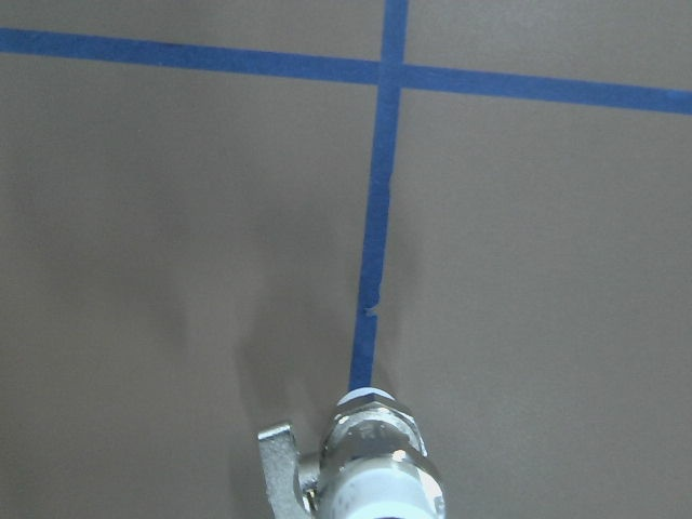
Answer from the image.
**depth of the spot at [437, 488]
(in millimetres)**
153 mm

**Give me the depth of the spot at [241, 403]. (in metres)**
0.230 m

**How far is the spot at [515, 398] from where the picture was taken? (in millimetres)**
232 mm

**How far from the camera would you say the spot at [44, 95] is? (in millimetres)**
215 mm

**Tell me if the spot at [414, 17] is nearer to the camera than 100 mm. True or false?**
False

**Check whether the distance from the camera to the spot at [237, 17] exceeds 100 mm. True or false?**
True

